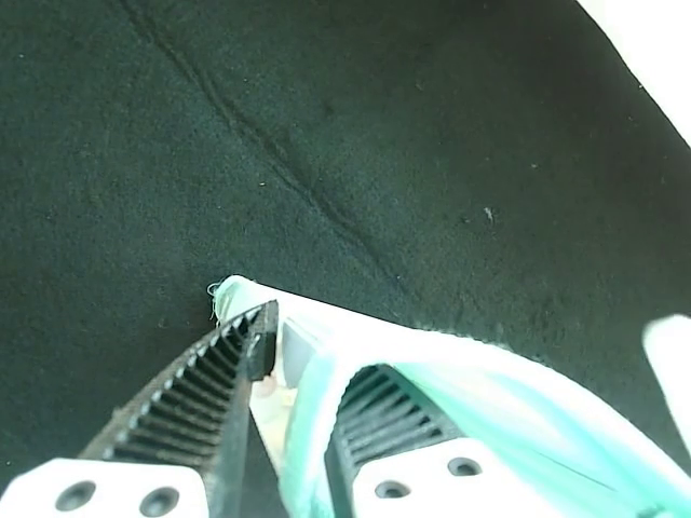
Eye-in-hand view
1. In this picture, how far from the camera is pixel x=97, y=486? In inches, please. Return JSON.
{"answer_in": 2.8}
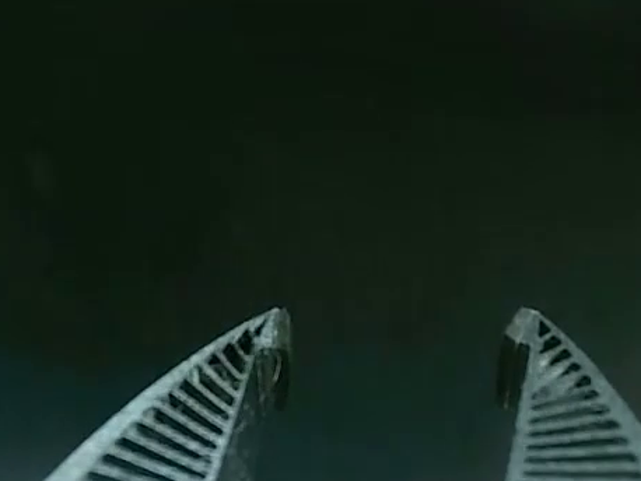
2. In this picture, how far from the camera is pixel x=217, y=298? In inches, please. Return JSON.
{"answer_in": 13.3}
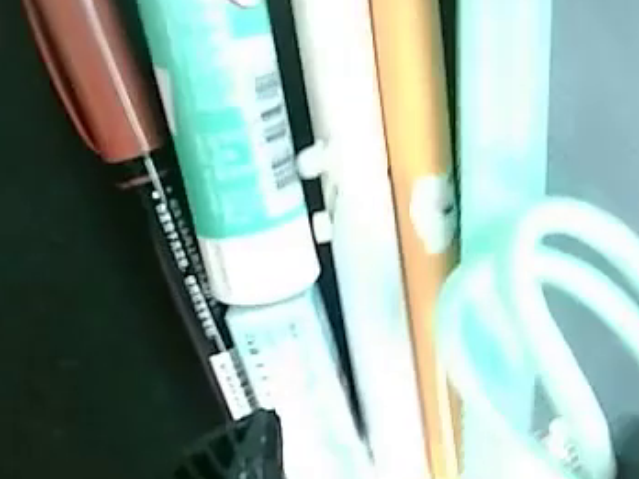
3. In this picture, how far from the camera is the teal-and-white marker at x=212, y=76? In inches, please. Return JSON.
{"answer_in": 5.3}
